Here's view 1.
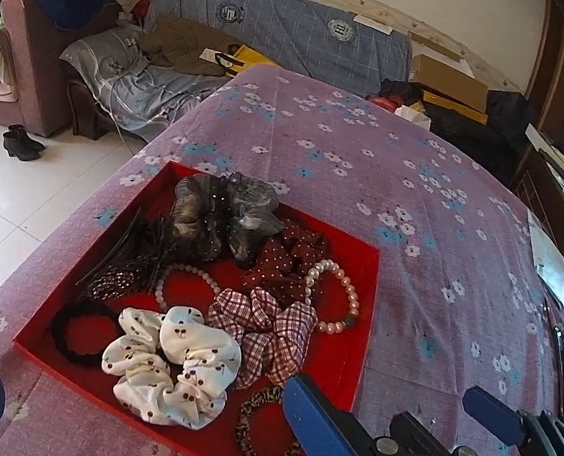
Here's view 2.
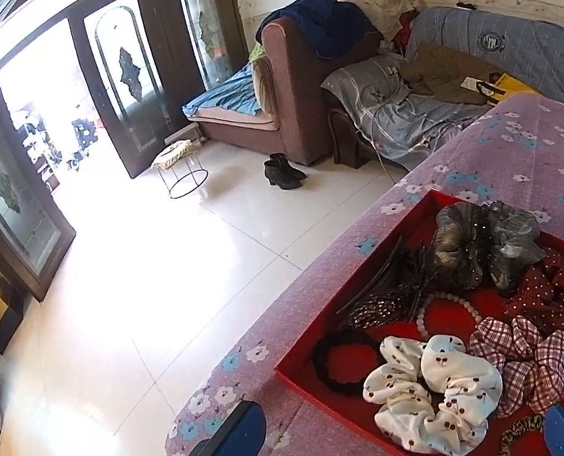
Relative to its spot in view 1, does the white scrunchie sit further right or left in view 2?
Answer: right
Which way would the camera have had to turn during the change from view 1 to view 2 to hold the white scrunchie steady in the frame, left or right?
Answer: right
